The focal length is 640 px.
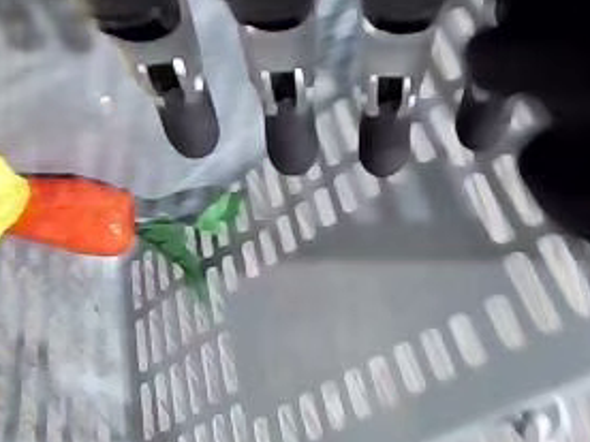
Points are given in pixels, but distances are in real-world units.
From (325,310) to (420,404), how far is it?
0.06 m

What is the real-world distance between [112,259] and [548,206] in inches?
13.05

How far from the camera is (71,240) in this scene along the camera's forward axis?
33.8cm

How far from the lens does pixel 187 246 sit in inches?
13.92

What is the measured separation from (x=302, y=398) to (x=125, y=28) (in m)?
0.21

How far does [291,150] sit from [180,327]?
18.8cm

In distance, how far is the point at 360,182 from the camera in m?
0.28

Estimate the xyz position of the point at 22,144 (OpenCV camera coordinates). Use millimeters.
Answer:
(-133, -37, 321)

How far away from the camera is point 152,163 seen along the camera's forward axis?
0.34m

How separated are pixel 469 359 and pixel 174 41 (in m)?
0.16

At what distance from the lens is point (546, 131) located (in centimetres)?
6.7

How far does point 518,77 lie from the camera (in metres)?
0.06

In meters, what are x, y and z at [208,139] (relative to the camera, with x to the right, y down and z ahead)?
(-0.023, -0.021, 0.174)

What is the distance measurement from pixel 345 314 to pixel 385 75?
0.497ft

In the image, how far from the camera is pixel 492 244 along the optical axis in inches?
9.25

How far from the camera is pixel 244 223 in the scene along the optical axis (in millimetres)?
330

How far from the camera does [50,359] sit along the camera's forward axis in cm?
33.6

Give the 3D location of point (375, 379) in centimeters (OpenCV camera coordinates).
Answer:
(3.3, 6.6, 26.3)
